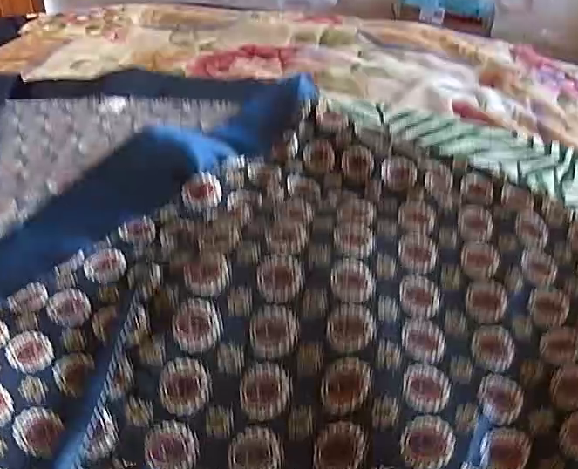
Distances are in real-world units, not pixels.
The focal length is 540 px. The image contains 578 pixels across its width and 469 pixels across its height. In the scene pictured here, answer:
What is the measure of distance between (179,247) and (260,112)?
9.9cm

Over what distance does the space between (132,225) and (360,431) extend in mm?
129

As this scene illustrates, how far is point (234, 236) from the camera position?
21.3 cm

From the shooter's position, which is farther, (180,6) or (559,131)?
(180,6)

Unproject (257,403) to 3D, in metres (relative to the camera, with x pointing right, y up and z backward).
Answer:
(-0.010, -0.051, -0.160)

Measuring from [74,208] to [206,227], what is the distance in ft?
0.198

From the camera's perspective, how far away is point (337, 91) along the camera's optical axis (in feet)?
2.826

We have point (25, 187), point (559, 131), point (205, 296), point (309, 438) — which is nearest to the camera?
point (309, 438)

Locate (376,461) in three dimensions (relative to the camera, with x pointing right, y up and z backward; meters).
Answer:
(0.025, -0.062, -0.140)

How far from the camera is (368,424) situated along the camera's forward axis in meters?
0.150

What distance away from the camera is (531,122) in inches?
32.90

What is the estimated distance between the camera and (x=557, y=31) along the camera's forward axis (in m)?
1.673

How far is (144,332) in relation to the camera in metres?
0.183

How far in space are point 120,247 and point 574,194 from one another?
0.206 metres

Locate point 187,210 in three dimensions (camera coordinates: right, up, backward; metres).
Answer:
(-0.042, 0.011, -0.226)

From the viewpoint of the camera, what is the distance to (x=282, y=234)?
0.212 metres

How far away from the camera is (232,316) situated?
0.185 metres

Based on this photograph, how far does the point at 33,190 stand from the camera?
9.14 inches

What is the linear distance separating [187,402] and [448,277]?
0.100 metres

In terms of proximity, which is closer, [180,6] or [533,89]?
[533,89]

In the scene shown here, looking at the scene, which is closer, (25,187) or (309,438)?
(309,438)

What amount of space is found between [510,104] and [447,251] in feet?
2.607

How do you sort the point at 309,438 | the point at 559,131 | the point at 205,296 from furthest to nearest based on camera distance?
1. the point at 559,131
2. the point at 205,296
3. the point at 309,438
